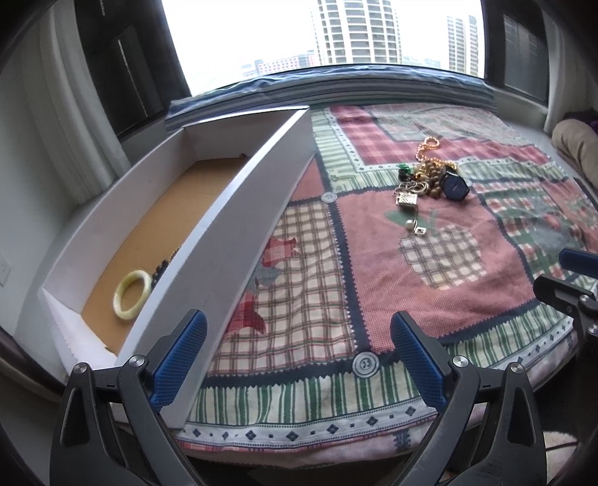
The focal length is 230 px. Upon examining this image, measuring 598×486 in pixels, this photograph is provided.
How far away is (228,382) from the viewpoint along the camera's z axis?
180 millimetres

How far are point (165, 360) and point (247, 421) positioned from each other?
0.448 feet

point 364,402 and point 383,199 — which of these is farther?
point 383,199

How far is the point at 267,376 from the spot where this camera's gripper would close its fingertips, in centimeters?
9.5

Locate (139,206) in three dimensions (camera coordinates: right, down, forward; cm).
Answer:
(-32.1, -8.5, 38.5)

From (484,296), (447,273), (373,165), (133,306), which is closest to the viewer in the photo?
(484,296)

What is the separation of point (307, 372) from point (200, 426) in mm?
118

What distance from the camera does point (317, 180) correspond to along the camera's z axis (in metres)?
0.367

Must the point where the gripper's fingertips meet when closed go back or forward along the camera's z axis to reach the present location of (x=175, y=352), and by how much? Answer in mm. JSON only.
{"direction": "back", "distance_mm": 57}

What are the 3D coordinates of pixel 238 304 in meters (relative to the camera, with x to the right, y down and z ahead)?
(-0.063, 0.061, 0.240)

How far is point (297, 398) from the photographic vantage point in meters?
0.156

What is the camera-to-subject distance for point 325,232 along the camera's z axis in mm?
287

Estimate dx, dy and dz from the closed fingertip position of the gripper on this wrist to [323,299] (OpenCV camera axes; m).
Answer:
(0.026, 0.016, 0.092)

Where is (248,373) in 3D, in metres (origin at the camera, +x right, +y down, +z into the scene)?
(-0.044, 0.115, 0.185)

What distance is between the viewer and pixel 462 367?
5.9cm

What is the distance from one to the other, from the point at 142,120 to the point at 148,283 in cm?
84.9

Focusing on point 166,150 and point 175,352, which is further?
point 166,150

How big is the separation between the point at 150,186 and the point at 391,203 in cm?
45.6

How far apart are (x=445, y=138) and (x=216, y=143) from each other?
51.5cm

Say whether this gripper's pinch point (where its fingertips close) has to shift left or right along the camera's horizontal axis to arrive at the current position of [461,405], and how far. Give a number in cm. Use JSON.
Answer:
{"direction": "right", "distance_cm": 4.8}

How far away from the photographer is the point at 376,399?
152 millimetres

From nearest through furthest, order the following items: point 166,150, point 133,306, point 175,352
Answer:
point 175,352 < point 133,306 < point 166,150

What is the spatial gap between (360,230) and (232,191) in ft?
0.522

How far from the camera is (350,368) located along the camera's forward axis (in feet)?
0.561

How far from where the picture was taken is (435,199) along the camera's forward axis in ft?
0.965

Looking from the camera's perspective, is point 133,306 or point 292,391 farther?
point 133,306

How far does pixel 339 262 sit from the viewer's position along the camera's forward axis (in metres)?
0.251
